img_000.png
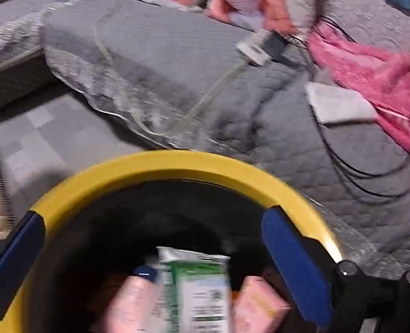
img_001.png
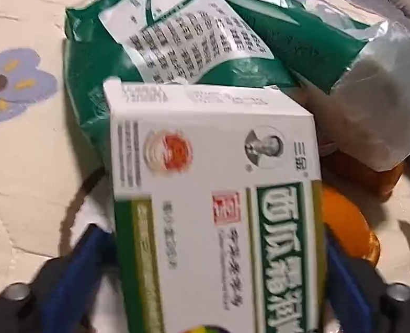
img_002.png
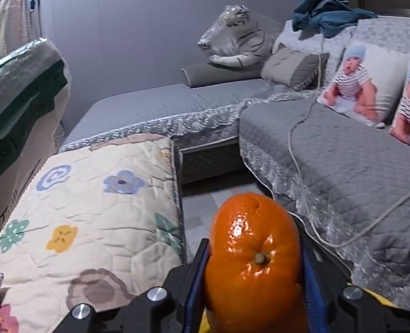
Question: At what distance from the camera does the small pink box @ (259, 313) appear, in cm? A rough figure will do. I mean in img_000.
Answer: Approximately 25cm.

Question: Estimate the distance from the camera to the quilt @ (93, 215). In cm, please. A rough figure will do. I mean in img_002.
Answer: I'd say 38cm.

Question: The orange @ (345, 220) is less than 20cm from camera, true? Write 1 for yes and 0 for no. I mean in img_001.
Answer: 1

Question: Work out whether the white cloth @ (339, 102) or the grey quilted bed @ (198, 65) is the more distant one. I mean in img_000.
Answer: I'd go with the grey quilted bed.

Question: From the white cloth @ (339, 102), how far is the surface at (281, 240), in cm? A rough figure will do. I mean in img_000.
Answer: The distance is about 48cm.

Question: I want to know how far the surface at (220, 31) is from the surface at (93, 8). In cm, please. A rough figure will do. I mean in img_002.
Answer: About 105cm apart.

